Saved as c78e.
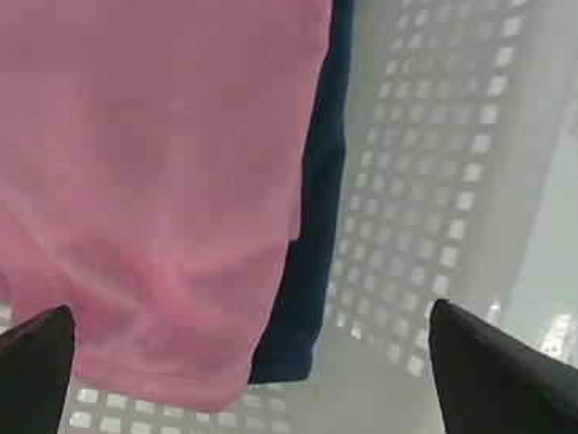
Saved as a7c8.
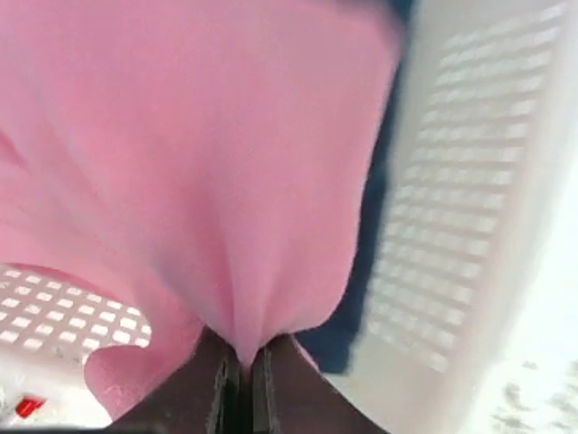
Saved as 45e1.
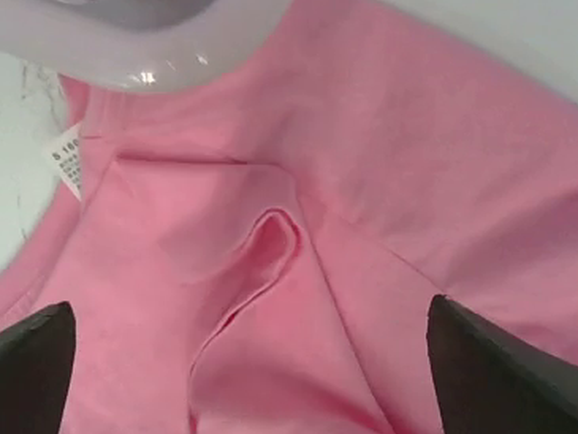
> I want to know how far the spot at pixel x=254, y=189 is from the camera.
25.1 cm
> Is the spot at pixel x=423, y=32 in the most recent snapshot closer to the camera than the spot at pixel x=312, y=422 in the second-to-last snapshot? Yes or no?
No
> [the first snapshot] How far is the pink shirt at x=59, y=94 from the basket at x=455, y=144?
14.7 cm
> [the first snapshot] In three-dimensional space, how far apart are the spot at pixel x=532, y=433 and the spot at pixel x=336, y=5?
18.7 cm
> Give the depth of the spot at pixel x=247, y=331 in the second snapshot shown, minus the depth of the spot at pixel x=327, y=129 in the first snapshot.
-13.7 cm
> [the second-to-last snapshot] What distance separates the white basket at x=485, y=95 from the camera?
28.5 cm
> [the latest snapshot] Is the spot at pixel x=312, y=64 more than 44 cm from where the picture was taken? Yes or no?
No
